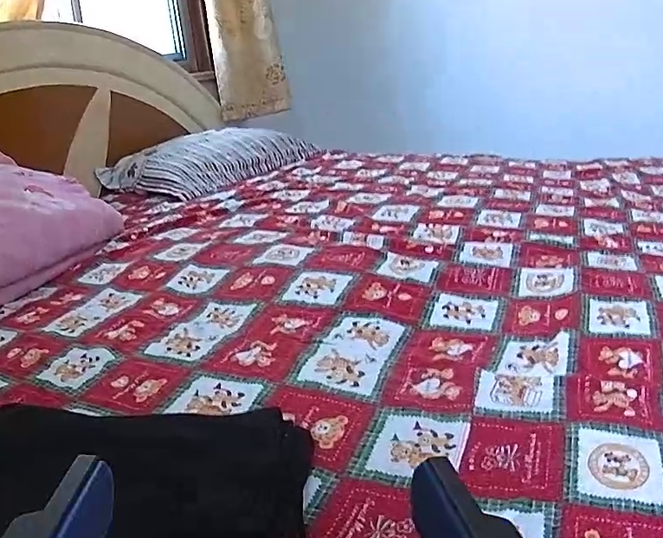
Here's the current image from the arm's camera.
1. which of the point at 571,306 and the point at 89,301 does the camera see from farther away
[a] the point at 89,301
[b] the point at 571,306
a
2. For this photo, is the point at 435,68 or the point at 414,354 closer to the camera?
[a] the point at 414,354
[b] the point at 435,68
a
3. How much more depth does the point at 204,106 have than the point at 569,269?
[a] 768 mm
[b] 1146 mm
b
